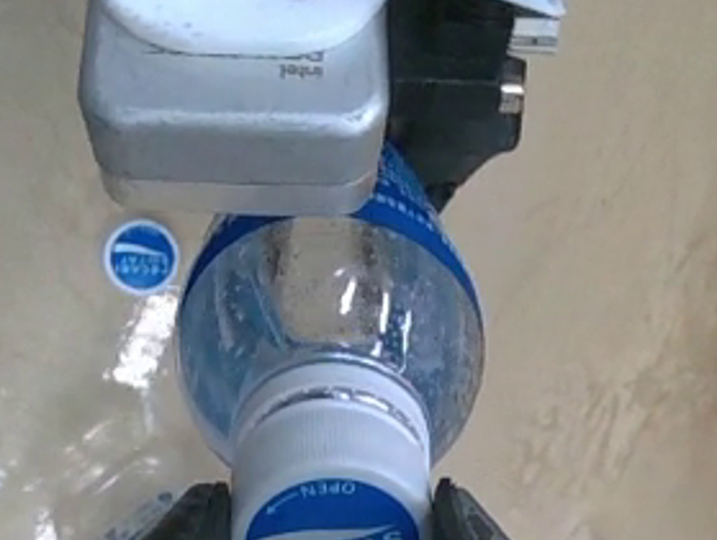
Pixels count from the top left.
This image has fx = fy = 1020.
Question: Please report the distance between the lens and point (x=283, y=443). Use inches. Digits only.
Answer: 5.5

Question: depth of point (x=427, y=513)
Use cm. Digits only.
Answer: 13.6

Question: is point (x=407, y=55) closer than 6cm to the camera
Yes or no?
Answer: No

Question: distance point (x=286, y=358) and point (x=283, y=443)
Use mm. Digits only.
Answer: 24

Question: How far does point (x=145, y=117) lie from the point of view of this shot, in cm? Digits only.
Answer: 13.5

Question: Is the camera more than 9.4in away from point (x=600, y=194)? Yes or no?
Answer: Yes

